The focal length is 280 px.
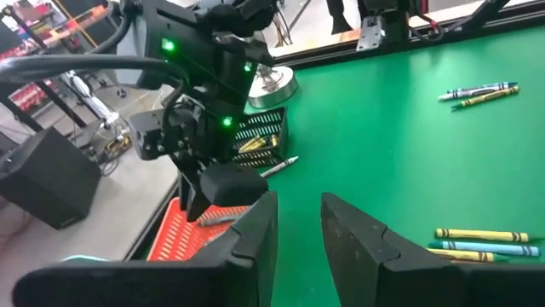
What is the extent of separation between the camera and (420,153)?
38.9cm

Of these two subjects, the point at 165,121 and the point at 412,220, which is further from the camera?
the point at 412,220

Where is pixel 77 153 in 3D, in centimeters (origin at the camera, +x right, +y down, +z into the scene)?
(-170.9, -2.5, 237.0)

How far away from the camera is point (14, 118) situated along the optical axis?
116.02 inches

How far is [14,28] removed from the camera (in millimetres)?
2600

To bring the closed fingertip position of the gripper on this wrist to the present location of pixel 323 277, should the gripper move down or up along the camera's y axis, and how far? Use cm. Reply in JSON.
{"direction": "down", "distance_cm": 12.0}

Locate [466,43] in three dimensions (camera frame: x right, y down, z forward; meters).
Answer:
(0.374, -0.220, 0.533)

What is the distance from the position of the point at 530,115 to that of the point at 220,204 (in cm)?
42.1

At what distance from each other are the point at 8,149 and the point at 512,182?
300.8 centimetres

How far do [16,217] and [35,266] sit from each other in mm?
909

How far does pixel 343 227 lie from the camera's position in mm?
78

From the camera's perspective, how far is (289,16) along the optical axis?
3.642 meters

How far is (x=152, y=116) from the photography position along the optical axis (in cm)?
27.6

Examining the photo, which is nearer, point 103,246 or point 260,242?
point 260,242

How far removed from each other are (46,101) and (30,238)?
1.933 meters

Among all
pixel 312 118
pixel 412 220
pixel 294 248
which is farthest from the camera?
pixel 312 118

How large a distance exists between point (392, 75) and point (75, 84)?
3.406 m

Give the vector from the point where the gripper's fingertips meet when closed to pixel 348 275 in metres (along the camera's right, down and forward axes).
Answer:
(0.011, 0.015, -0.032)

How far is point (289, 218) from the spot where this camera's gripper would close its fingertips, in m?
0.290

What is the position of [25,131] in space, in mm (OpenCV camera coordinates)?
(-2667, -259, 2913)

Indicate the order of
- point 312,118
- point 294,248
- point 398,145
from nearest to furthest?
point 294,248 < point 398,145 < point 312,118

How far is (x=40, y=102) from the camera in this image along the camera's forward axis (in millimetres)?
3274

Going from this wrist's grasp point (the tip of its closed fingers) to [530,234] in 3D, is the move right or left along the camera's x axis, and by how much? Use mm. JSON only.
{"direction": "right", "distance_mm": 242}

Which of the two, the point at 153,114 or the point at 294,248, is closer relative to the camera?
the point at 153,114

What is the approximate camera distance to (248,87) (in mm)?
289

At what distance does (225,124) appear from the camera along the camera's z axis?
0.290 meters
